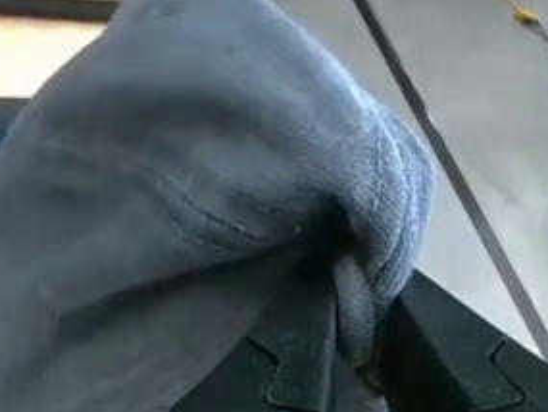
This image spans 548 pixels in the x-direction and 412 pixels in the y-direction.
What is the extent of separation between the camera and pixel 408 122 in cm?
219.2

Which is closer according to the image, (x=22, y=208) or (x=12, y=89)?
(x=22, y=208)

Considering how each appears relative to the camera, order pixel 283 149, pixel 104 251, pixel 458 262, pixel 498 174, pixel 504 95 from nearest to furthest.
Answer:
1. pixel 283 149
2. pixel 104 251
3. pixel 458 262
4. pixel 498 174
5. pixel 504 95

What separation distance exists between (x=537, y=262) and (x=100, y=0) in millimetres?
1748

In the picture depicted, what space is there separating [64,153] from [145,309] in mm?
36

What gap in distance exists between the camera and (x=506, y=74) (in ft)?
8.69

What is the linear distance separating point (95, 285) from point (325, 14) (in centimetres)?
240.7

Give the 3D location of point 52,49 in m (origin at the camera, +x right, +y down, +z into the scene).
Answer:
(-0.233, -0.166, 0.662)

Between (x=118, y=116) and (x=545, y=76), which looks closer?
(x=118, y=116)

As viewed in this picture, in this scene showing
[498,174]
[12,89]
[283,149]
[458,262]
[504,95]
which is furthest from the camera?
[504,95]

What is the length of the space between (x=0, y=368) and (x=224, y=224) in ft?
0.23

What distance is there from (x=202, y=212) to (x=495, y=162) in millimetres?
2317

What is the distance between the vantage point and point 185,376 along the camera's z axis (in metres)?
0.11

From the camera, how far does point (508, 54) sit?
275.4 centimetres

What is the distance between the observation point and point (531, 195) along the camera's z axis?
2.23 m

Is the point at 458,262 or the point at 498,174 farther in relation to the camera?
the point at 498,174

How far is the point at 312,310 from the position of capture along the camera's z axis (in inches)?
3.27

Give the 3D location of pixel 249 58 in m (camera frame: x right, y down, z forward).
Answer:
(-0.004, -0.025, 0.107)

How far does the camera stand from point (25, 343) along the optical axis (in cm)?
13.5

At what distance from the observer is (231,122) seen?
0.10 meters

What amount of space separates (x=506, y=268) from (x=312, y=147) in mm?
2015

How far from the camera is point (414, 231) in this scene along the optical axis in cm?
9.7

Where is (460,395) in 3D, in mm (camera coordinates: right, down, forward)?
(19, 19, 63)
